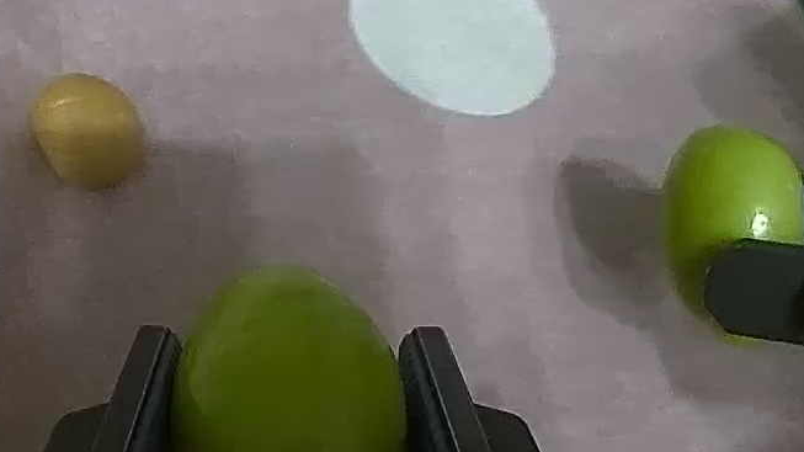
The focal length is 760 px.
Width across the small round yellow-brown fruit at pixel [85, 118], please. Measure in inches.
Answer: 1.0 in
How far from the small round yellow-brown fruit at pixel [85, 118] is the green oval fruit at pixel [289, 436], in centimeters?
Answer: 10.1 cm
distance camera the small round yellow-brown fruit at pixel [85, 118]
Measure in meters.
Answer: 0.169 m
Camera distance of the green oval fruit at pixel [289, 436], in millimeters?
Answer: 91 mm
